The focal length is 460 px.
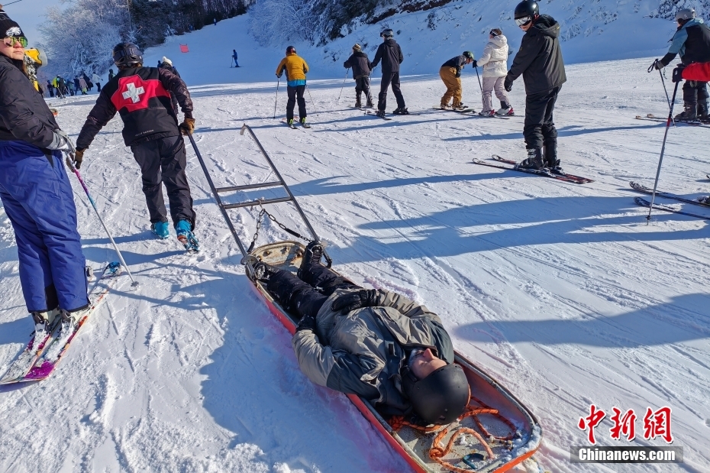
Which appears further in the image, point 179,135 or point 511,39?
point 511,39

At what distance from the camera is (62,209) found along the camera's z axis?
3.21 m

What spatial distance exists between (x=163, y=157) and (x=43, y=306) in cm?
177

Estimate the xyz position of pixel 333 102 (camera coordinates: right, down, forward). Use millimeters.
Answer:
(-651, -3997, 13828)

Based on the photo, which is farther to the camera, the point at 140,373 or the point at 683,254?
the point at 683,254

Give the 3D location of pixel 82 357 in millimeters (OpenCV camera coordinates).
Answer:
(-1878, 835, 3180)

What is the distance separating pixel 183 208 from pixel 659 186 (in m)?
5.45

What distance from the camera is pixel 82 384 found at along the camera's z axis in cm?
292

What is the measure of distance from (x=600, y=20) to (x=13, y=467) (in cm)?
2215

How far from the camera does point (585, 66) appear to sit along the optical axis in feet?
51.3

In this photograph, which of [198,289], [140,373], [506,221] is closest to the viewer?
[140,373]

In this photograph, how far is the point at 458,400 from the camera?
7.24 ft

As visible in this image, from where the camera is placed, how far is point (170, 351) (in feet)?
10.5

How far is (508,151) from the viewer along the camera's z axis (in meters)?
7.54

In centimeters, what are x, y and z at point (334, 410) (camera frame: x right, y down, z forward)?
(-11, 98, 261)

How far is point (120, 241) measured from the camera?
511 centimetres

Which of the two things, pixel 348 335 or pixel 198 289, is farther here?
pixel 198 289

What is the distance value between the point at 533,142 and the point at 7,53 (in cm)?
560

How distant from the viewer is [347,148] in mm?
8336

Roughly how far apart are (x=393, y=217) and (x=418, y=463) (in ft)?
11.3

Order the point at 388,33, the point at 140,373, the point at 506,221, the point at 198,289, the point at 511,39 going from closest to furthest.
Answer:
the point at 140,373, the point at 198,289, the point at 506,221, the point at 388,33, the point at 511,39

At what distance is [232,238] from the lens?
4984 millimetres

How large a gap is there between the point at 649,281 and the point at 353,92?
549 inches
